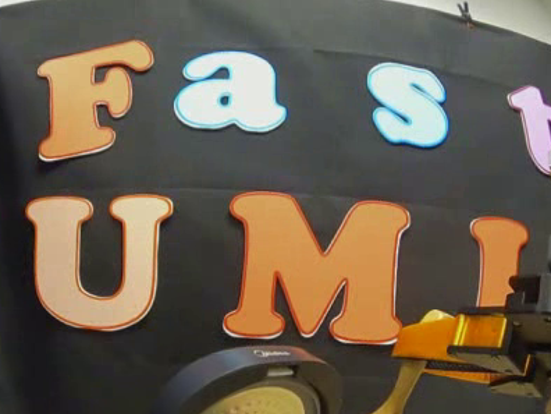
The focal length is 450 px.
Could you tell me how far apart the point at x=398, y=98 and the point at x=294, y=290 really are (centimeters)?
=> 54.8
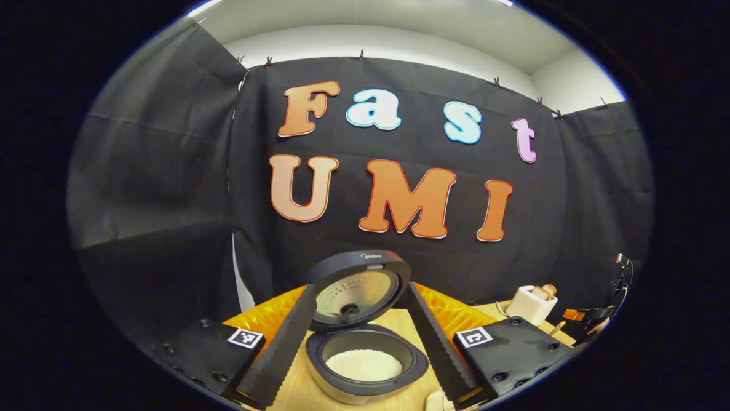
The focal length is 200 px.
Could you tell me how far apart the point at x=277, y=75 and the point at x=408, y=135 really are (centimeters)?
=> 76.4
